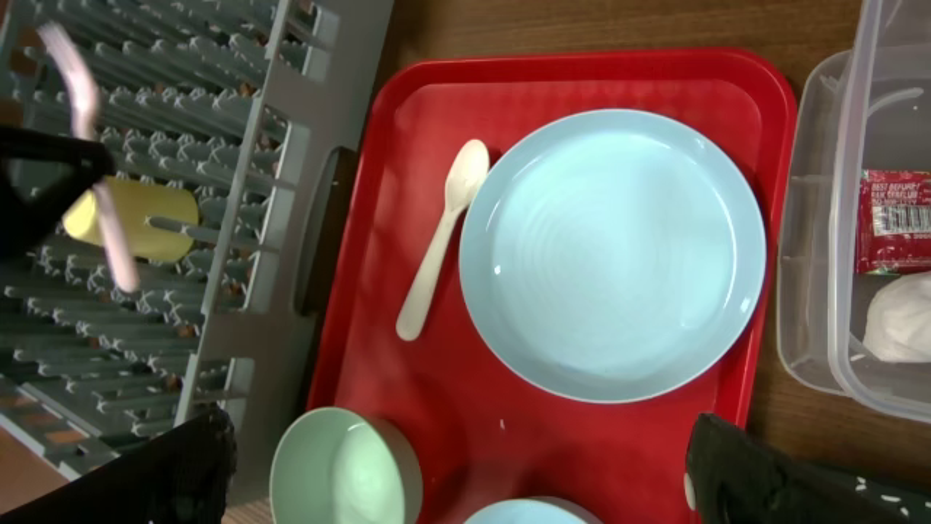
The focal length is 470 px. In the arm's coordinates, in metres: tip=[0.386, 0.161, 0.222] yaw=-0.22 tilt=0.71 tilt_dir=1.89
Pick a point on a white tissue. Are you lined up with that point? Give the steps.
White tissue: at (896, 341)
Where the gripper would land if lowered straight down: (605, 371)
Error right in the picture ≈ 0.136 m
Error up in the picture ≈ 0.019 m
Picture right, in the arm's axes = (cos(yaw), sin(yaw)) = (cos(-0.22), sin(-0.22)) = (0.976, -0.218)
Picture up, in the arm's axes = (-sin(yaw), cos(yaw)) = (0.218, 0.976)
Move = error right · picture right + error up · picture up = 0.136 · (0.976, -0.218) + 0.019 · (0.218, 0.976) = (0.137, -0.011) m
Target = tip + move = (0.386, 0.161) + (0.137, -0.011) = (0.523, 0.150) m
Length of the move = √(0.137² + (-0.011)²) = 0.137 m
Lined up (within 0.02 m)? 0.137 ≥ 0.02, so no
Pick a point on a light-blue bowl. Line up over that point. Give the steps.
Light-blue bowl: at (613, 249)
Where the gripper would land if lowered straight down: (605, 371)
Error right in the picture ≈ 0.007 m
Error up in the picture ≈ 0.076 m
Picture right, in the arm's axes = (cos(yaw), sin(yaw)) = (cos(-0.22), sin(-0.22)) = (0.976, -0.218)
Picture up, in the arm's axes = (-sin(yaw), cos(yaw)) = (0.218, 0.976)
Move = error right · picture right + error up · picture up = 0.007 · (0.976, -0.218) + 0.076 · (0.218, 0.976) = (0.023, 0.073) m
Target = tip + move = (0.386, 0.161) + (0.023, 0.073) = (0.409, 0.234) m
Length of the move = √(0.023² + 0.073²) = 0.077 m
Already lined up (within 0.02 m)? 0.077 ≥ 0.02, so no
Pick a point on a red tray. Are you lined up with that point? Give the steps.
Red tray: at (509, 443)
Where the gripper would land if lowered straight down: (605, 371)
Error right in the picture ≈ -0.067 m
Error up in the picture ≈ -0.051 m
Picture right, in the arm's axes = (cos(yaw), sin(yaw)) = (cos(-0.22), sin(-0.22)) = (0.976, -0.218)
Picture up, in the arm's axes = (-sin(yaw), cos(yaw)) = (0.218, 0.976)
Move = error right · picture right + error up · picture up = -0.067 · (0.976, -0.218) + (-0.051) · (0.218, 0.976) = (-0.077, -0.035) m
Target = tip + move = (0.386, 0.161) + (-0.077, -0.035) = (0.309, 0.126) m
Length of the move = √((-0.077)² + (-0.035)²) = 0.085 m
Lined up (within 0.02 m)? 0.085 ≥ 0.02, so no
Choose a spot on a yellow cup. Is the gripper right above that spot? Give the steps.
Yellow cup: at (143, 201)
Where the gripper would land if lowered straight down: (605, 371)
Error right in the picture ≈ -0.380 m
Error up in the picture ≈ 0.135 m
Picture right, in the arm's axes = (cos(yaw), sin(yaw)) = (cos(-0.22), sin(-0.22)) = (0.976, -0.218)
Picture up, in the arm's axes = (-sin(yaw), cos(yaw)) = (0.218, 0.976)
Move = error right · picture right + error up · picture up = -0.380 · (0.976, -0.218) + 0.135 · (0.218, 0.976) = (-0.341, 0.215) m
Target = tip + move = (0.386, 0.161) + (-0.341, 0.215) = (0.045, 0.376) m
Length of the move = √((-0.341)² + 0.215²) = 0.403 m
Lined up (within 0.02 m)? 0.403 ≥ 0.02, so no
